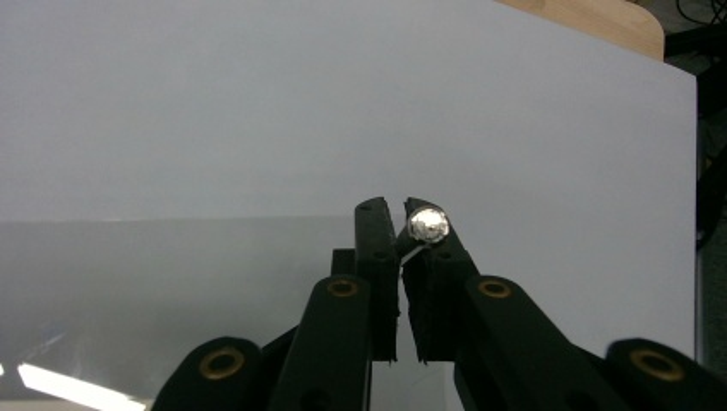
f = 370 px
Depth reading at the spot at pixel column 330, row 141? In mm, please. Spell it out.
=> One hundred eighty-eight millimetres
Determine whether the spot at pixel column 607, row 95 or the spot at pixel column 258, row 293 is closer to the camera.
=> The spot at pixel column 258, row 293
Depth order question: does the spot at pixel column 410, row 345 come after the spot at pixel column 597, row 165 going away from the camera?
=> No
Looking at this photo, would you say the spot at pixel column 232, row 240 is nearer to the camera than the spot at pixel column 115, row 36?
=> Yes
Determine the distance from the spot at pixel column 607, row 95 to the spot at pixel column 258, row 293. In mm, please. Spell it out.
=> Two hundred twenty-four millimetres
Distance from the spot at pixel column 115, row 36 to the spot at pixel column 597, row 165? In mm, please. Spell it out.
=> Two hundred sixty-six millimetres
